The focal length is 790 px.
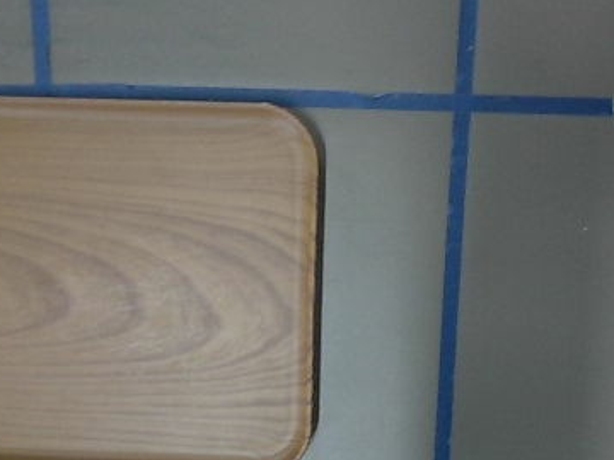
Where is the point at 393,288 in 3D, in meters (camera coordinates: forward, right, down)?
(0.468, 0.051, 0.035)

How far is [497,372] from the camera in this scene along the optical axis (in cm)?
46.6

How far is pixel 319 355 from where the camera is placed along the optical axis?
1.557ft

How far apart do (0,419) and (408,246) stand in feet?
0.905

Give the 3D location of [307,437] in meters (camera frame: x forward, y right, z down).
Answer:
(0.475, 0.000, 0.127)

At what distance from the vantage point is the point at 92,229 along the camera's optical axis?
48.1 cm

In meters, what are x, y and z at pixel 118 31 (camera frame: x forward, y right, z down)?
(0.471, -0.107, -0.113)

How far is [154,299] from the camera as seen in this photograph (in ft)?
1.580

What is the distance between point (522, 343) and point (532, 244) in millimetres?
60

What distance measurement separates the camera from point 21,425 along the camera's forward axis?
49.8 centimetres

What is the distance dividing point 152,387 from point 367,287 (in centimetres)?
14.6

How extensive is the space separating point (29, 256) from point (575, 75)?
1.106 feet

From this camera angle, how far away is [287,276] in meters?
0.472

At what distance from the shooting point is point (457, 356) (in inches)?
18.42

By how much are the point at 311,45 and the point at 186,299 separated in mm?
166

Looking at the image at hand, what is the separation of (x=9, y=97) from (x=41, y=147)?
3.3 centimetres

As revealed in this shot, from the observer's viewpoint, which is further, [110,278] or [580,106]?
[110,278]

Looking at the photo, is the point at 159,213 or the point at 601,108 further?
the point at 159,213

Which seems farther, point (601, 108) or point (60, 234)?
point (60, 234)

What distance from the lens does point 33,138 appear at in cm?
48.0

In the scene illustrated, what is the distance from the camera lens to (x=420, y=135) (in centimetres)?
45.8
